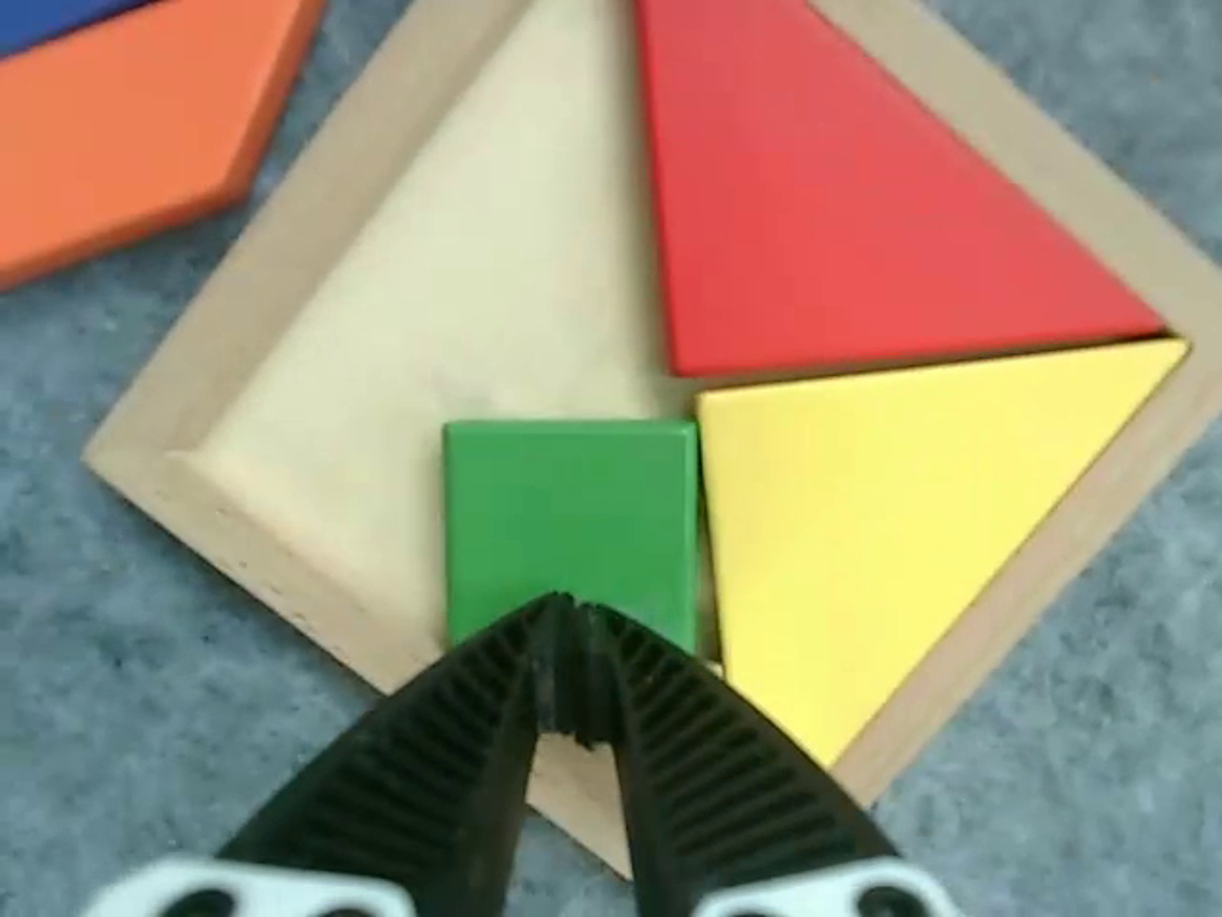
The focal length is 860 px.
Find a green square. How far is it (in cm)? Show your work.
Position in the image: (569, 514)
Edge pixels: (445, 536), (697, 536)
Size in the image = 697 - 445 = 252 px
Physical size ~ 3.5 cm
Depth = focal length * physical size / size in the image = 860 * 3.5 / 252 = 11.9 cm
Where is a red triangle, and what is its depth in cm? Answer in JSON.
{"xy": [839, 193], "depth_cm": 11.5}
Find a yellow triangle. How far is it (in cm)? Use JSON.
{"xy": [896, 514], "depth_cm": 12.0}
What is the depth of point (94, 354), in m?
0.124
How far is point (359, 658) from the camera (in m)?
0.122
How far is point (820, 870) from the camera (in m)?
0.079
